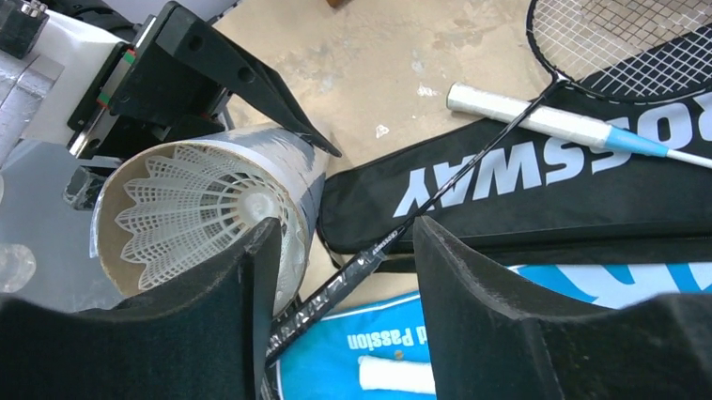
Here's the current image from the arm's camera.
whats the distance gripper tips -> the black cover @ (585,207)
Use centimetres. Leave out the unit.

32.0

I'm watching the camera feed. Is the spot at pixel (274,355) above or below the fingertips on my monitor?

Below.

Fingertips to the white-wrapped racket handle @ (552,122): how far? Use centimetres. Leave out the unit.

32.2

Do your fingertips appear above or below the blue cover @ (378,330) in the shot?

Above.

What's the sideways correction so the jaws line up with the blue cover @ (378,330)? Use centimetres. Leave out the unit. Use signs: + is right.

+2.9

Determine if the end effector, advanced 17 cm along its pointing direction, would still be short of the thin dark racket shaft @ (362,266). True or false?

False.

